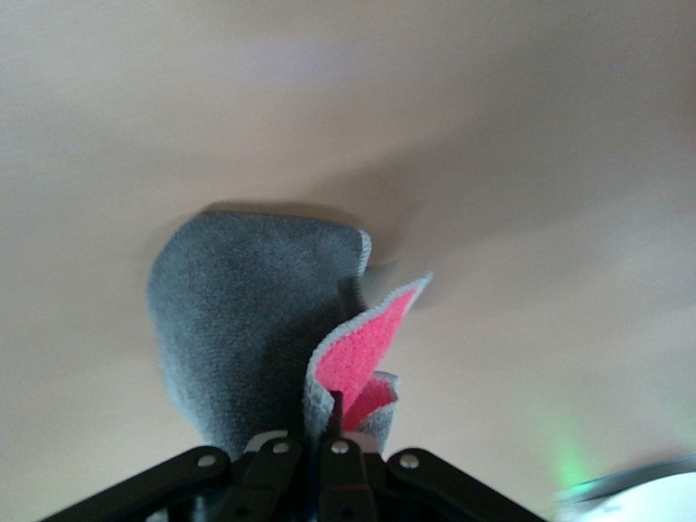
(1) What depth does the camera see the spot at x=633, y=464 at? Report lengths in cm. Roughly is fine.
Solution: 45
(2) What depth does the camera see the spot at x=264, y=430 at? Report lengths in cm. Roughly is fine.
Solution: 14
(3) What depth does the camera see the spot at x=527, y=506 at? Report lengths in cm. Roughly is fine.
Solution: 49
